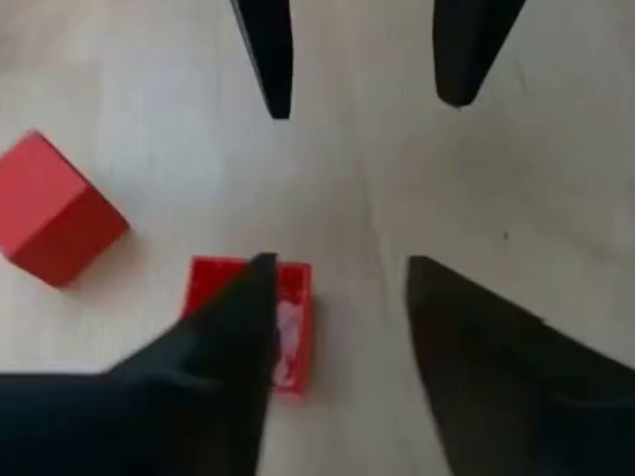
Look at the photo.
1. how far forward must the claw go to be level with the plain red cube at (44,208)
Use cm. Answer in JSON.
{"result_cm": 3.7}
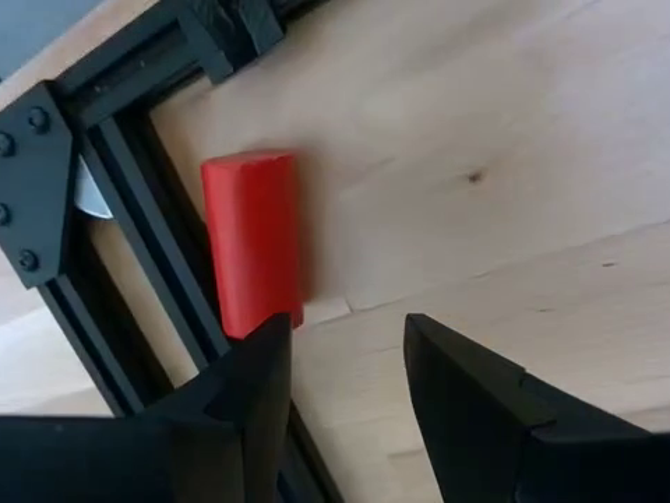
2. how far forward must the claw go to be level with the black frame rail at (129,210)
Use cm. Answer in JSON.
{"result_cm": 5.9}
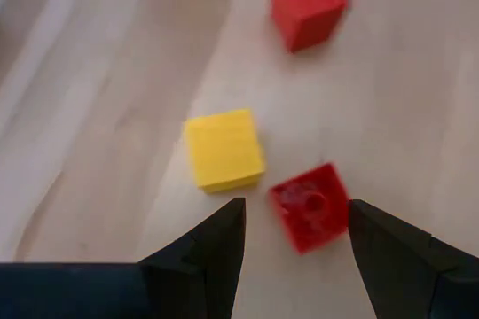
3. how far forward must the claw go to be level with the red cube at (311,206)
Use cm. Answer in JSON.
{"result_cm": 1.8}
